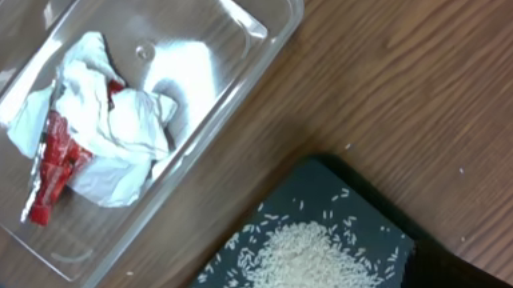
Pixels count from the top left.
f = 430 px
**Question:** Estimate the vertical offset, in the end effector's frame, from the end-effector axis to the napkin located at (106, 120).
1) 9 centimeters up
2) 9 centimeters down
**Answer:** 2

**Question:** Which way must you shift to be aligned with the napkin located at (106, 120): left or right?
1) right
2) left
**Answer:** 2

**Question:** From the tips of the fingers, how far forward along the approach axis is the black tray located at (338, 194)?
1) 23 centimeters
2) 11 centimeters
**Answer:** 1

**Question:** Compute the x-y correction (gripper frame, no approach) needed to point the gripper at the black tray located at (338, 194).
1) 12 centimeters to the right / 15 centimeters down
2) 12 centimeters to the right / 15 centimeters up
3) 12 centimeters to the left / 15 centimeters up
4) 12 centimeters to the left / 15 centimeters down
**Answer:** 1

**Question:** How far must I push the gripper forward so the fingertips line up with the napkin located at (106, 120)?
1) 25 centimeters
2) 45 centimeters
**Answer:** 1

